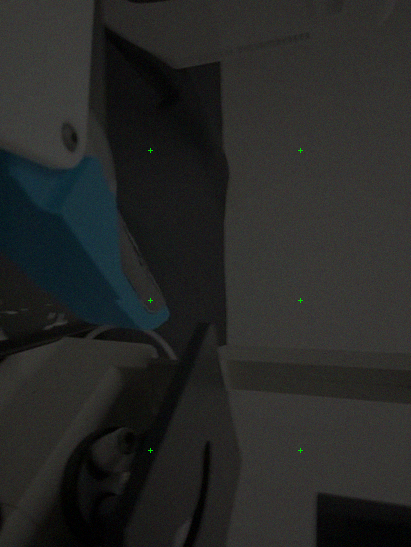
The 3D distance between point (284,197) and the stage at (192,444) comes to 85.0 cm.
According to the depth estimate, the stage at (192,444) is 25.2 cm from the camera.
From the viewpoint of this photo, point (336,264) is 94.9 cm away.
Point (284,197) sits 100.6 cm from the camera.
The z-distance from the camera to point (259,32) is 51.6 cm.
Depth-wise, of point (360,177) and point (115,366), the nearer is point (115,366).
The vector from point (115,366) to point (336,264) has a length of 75.5 cm.
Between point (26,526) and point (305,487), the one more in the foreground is point (26,526).
